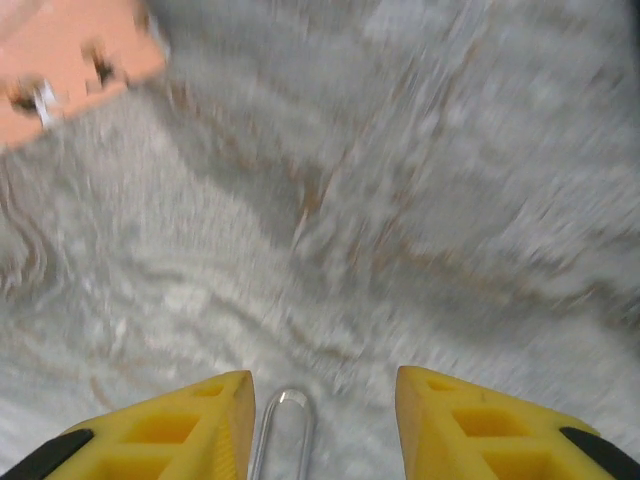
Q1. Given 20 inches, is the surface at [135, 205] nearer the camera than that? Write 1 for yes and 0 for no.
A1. 1

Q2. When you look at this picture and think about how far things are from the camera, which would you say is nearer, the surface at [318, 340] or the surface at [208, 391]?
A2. surface at [208, 391]

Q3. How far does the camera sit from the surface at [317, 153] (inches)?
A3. 8.5

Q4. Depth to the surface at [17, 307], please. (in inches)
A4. 8.2

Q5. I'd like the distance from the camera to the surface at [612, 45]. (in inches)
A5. 8.7

